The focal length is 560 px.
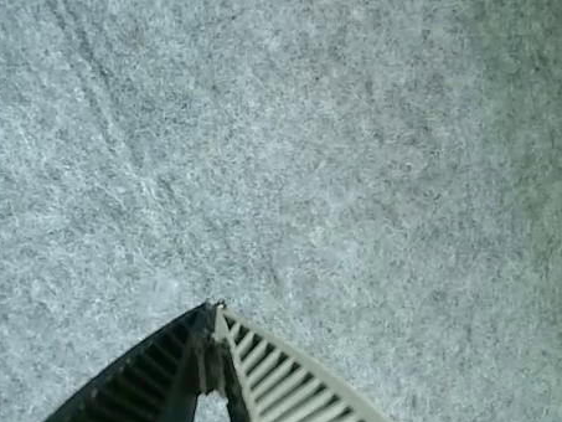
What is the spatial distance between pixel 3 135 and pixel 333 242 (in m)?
0.117

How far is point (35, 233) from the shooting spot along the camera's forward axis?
0.549 ft

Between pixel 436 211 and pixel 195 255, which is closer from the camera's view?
pixel 195 255

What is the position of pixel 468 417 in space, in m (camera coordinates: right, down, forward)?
(0.081, 0.090, 0.246)

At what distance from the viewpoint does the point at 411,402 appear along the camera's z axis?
23.3cm

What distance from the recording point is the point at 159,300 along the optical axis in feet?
0.607

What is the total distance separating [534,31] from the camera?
0.794ft

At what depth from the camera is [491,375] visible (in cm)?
25.0

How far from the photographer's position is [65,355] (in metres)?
0.173

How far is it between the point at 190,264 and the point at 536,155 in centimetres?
15.7

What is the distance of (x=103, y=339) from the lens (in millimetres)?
178

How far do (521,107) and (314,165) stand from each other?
0.323 ft

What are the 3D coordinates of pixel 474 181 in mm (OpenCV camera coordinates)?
(79, -12, 236)

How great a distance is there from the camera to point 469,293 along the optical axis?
241 mm

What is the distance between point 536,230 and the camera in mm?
253

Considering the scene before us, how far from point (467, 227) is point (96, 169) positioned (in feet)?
0.492

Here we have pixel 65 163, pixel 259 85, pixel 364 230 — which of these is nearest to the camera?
pixel 65 163

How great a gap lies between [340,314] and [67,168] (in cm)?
11.2

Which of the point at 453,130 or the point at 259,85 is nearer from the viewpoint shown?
the point at 259,85

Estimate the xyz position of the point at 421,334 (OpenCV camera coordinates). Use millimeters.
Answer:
(57, 51, 232)

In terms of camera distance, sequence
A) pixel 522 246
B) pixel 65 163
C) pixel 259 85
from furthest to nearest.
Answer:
1. pixel 522 246
2. pixel 259 85
3. pixel 65 163

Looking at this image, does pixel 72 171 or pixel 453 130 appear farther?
pixel 453 130

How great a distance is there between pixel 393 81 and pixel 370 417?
0.507 feet
